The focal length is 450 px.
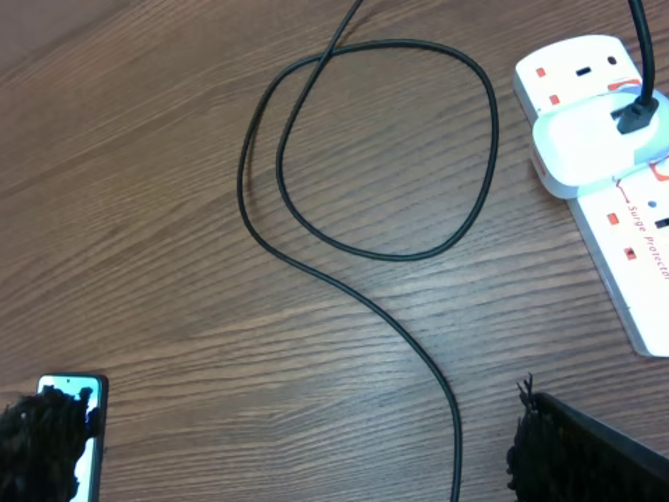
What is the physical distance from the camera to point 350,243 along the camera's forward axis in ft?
1.144

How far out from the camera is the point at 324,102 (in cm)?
38.0

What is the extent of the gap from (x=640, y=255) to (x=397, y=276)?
0.145 meters

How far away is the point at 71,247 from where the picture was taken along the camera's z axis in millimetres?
429

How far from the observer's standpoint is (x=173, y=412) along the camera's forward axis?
0.362 m

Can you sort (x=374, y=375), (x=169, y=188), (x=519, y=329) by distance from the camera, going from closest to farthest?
(x=519, y=329) → (x=374, y=375) → (x=169, y=188)

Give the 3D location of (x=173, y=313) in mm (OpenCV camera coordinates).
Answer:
(-139, 53, 381)

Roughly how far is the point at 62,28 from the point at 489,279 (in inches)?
20.35

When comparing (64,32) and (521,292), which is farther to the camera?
(64,32)

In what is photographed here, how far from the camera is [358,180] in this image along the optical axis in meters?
0.357

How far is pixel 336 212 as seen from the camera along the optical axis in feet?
1.172

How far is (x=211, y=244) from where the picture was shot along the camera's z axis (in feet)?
1.260

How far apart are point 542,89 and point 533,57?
25 mm

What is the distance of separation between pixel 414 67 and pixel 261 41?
14.8 cm

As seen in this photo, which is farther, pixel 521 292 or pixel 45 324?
pixel 45 324

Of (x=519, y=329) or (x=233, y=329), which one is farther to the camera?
(x=233, y=329)

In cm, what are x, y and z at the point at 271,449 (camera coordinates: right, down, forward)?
(-4.8, 14.8, 33.4)

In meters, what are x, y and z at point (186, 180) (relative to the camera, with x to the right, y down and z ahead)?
(-0.136, -0.064, 0.405)

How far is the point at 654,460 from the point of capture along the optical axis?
6.8cm

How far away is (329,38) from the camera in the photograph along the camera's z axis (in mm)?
392

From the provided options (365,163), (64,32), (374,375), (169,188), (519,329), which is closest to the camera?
(519,329)

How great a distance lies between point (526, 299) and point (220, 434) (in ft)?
0.804

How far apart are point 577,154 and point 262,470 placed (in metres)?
0.297
